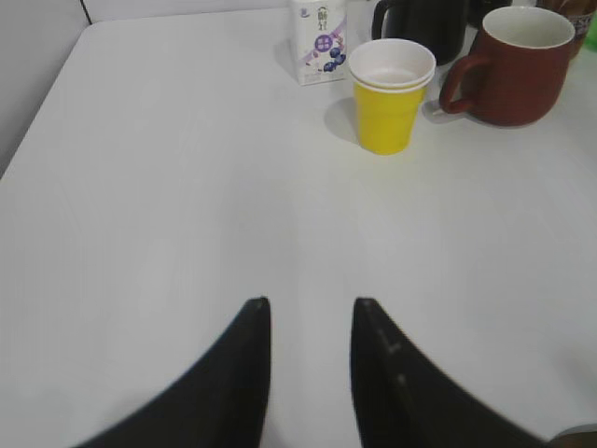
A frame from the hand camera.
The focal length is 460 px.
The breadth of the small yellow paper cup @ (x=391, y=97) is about 59 mm.
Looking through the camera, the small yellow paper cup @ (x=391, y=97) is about 377 mm away.
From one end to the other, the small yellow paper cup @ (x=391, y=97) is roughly 102 mm.
